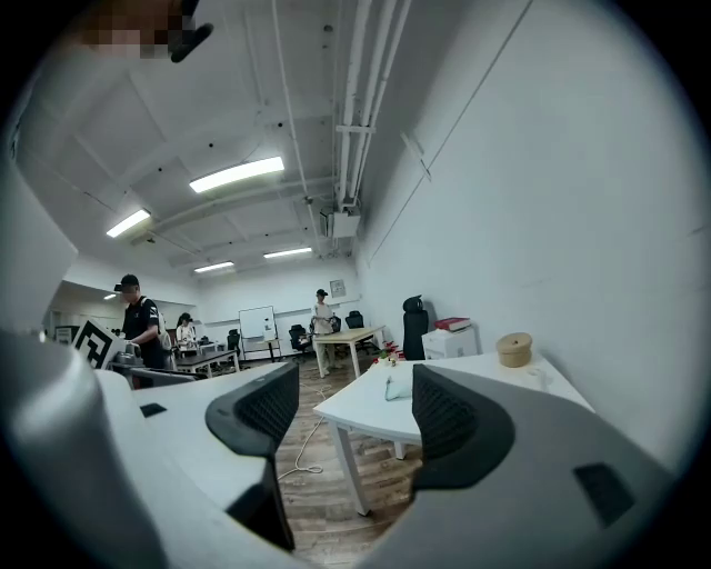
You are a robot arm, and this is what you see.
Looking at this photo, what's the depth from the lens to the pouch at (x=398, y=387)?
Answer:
Roughly 0.61 metres
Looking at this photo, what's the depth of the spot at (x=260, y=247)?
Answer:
Roughly 4.41 metres
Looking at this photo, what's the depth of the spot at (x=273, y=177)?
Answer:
Roughly 2.58 metres
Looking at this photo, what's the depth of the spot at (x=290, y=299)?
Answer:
Roughly 5.36 metres
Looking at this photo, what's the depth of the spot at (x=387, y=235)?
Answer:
Roughly 2.52 metres
